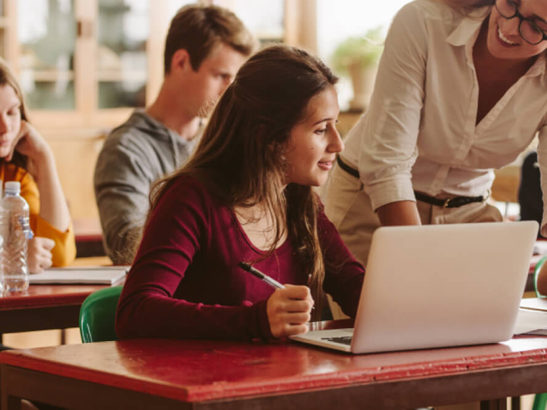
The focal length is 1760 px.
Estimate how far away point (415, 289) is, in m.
2.60
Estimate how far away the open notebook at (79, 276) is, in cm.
333.4
